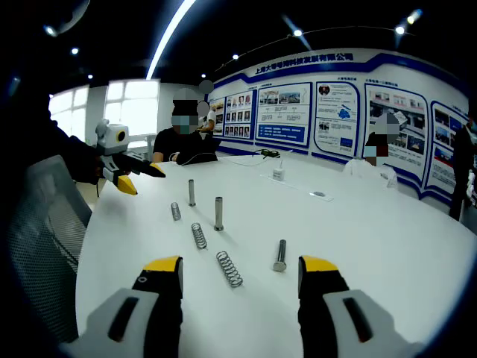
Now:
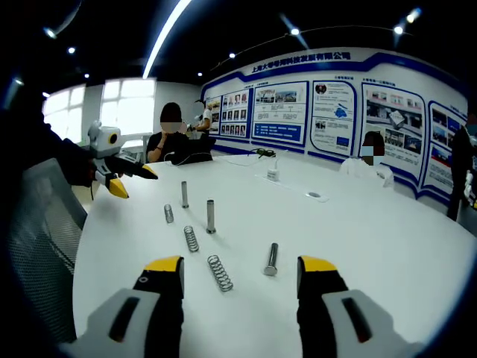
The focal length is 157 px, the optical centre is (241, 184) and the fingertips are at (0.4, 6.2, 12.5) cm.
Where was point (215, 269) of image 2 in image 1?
[224, 265]
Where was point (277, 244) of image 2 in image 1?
[285, 241]
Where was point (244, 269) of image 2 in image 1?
[252, 265]
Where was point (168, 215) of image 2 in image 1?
[175, 212]
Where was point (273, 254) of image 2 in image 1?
[282, 250]
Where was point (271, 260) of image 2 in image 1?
[280, 256]
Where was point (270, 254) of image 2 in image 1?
[279, 250]
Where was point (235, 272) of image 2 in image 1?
[243, 268]
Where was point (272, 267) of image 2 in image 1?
[281, 262]
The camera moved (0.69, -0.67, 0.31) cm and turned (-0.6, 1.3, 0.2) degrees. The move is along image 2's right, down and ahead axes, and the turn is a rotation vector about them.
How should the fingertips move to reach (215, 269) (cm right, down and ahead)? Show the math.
Match in image 1: (224, 265)
Lens distortion: too large to triangulate
Estimated depth ≈ 17.6 cm
Right of the camera ≈ -3.2 cm
Down from the camera ≈ 10.8 cm
From the fingertips = (right, down, depth) - fingertips = (-3.2, 10.8, 17.6) - (0.4, 6.2, 12.5) = (-3.6, 4.6, 5.1) cm
Between the fingers? no
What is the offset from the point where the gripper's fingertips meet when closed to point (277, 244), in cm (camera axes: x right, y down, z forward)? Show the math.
Match in image 1: (285, 241)
Lens distortion: small
With the camera's turn undone = (285, 241) rotated by (0.6, -1.3, -0.2) degrees = (281, 239)
Disparity in y = 239 - 244 = -5 px, too small to triangulate
Estimated depth ≈ 21.9 cm
Right of the camera ≈ 5.5 cm
Down from the camera ≈ 9.1 cm
From the fingertips = (right, down, depth) - fingertips = (5.5, 9.1, 21.9) - (0.4, 6.2, 12.5) = (5.1, 2.9, 9.4) cm
Between the fingers? no
